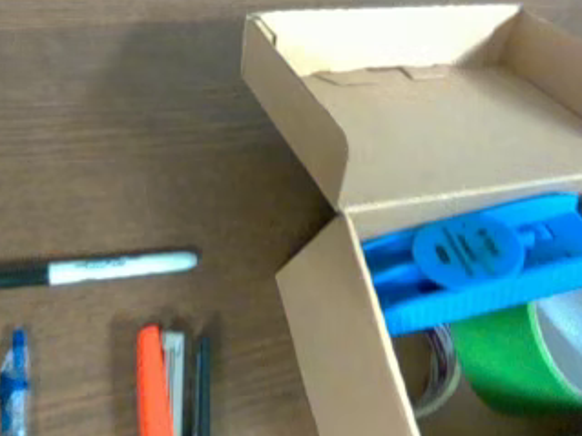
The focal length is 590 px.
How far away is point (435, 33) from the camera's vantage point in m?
0.407

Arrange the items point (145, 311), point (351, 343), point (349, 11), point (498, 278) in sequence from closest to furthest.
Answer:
point (351, 343)
point (498, 278)
point (145, 311)
point (349, 11)

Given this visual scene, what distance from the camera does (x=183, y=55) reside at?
41.3 centimetres

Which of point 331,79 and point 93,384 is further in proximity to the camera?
point 331,79

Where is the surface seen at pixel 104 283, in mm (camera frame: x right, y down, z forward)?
(-109, 38, 335)

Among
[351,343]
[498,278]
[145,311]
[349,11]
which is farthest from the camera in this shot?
[349,11]

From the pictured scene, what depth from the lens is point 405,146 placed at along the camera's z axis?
13.27 inches

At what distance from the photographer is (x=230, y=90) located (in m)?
0.414

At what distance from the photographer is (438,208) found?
0.324m

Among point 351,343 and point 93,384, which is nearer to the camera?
point 351,343

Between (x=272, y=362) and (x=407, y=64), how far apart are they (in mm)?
215

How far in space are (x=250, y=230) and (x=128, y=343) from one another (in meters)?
0.106

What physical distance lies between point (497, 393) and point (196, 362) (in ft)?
0.565

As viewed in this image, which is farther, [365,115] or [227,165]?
[227,165]

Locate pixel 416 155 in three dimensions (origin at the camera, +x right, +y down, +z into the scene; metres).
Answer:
(0.065, -0.032, 0.331)

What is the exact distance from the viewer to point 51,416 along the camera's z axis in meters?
0.298

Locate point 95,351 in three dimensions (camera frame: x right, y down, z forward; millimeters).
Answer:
(-110, 75, 318)

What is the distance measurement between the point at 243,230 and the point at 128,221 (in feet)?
0.238

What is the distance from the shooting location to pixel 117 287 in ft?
1.103

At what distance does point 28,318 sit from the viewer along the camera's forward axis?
31.2cm

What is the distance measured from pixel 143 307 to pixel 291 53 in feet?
0.581

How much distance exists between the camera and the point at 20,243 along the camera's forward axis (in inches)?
12.87

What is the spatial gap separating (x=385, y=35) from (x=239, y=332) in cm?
20.7
